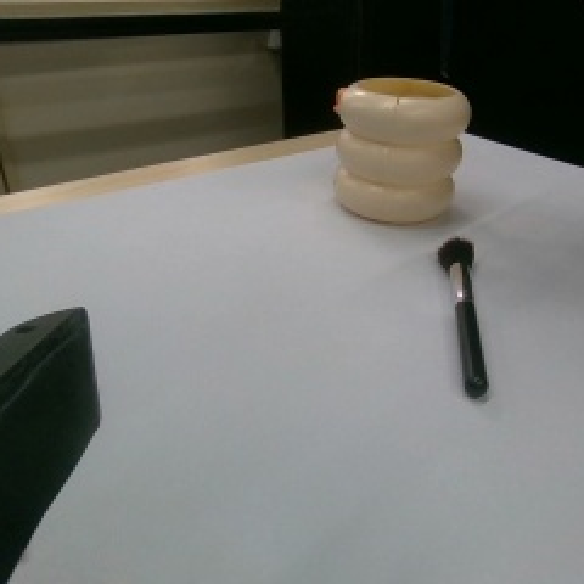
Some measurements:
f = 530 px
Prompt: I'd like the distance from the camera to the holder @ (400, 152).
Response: 39.6 cm

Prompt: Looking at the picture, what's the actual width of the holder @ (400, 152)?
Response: 9.7 cm

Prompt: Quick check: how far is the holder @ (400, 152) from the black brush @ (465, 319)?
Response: 15.6 cm

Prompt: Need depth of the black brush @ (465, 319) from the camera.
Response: 30.0 cm

